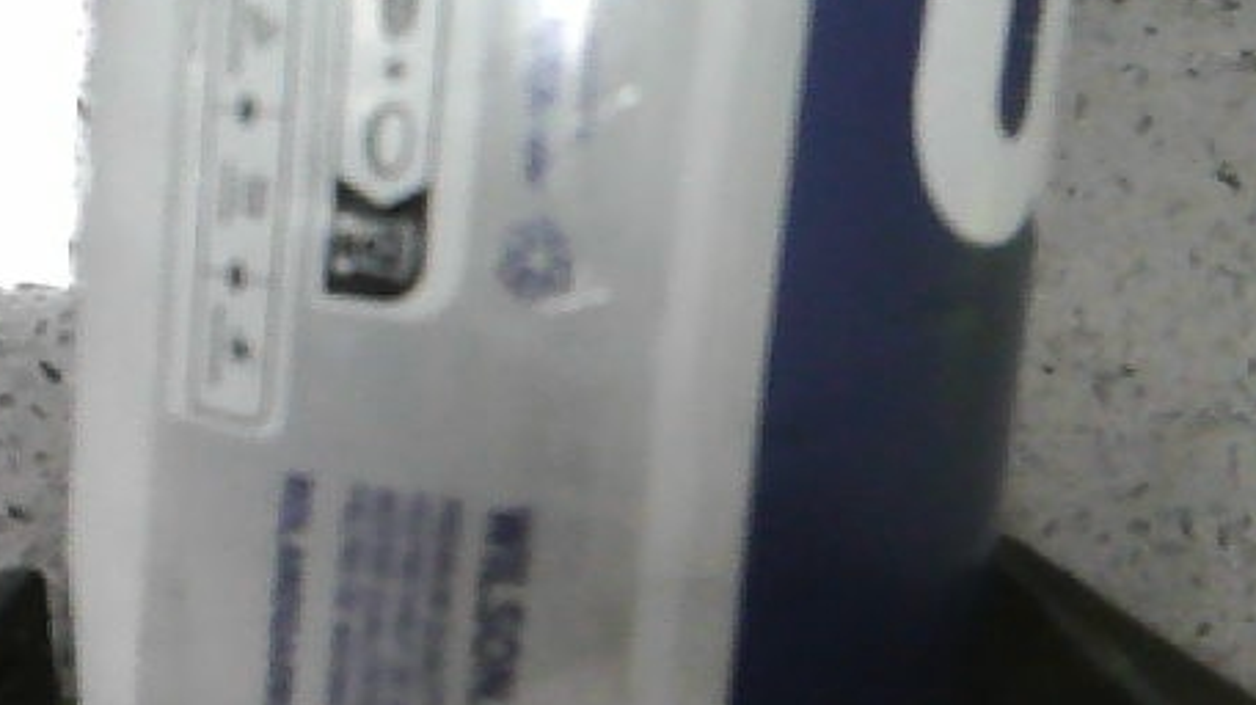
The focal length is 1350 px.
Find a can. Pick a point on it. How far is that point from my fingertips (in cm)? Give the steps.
Where the fingertips would meet: pixel (513, 654), depth ≈ 11.7 cm
Can: pixel (582, 26), depth ≈ 7.1 cm
Ahead = object depth - fingertip depth = 7.1 - 11.7 = -4.6 cm
Right of the fingertips ≈ 0.2 cm
Down from the fingertips ≈ -4.5 cm
Straight-line distance = √(ahead² + right² + down²) = √((-4.6)² + 0.2² + (-4.5)²) = 6.4 cm
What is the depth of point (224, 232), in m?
0.077
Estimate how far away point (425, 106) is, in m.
0.072
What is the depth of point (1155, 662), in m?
0.090
